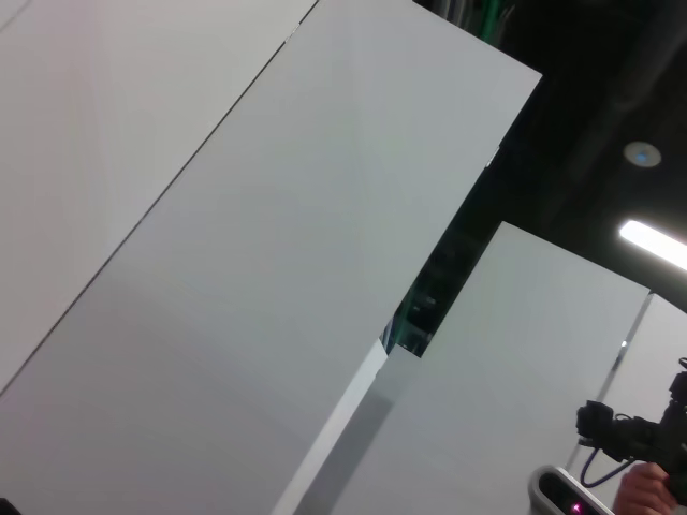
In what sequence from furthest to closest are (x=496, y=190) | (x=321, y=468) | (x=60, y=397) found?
(x=496, y=190) → (x=321, y=468) → (x=60, y=397)

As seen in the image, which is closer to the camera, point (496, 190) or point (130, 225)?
point (130, 225)

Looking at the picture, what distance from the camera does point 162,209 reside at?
3.151 ft

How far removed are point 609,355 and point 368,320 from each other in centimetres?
78.2

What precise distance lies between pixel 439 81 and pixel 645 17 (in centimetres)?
234.3

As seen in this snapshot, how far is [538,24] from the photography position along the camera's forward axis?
326.6cm

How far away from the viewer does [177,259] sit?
0.945m

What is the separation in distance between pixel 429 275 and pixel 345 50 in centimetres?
460.2

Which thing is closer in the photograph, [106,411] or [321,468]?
[106,411]

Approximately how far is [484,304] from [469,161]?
0.569 m

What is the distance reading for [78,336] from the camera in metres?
0.899

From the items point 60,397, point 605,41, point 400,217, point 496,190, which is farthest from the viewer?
point 496,190

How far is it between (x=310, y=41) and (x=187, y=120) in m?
0.276

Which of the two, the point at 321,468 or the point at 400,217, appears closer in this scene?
the point at 400,217

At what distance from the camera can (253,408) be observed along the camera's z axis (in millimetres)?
898

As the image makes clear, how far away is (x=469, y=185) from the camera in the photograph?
1054mm

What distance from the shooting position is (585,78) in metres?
3.424

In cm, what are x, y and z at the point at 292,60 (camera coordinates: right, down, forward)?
(-7.2, -32.6, 106.5)

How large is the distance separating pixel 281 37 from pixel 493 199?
3812mm

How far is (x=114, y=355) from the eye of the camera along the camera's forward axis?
2.945ft

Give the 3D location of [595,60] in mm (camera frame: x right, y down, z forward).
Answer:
(1290, -1003, 3296)

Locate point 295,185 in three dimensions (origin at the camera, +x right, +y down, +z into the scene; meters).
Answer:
(-0.063, -0.117, 1.004)

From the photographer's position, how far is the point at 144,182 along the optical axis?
36.25 inches
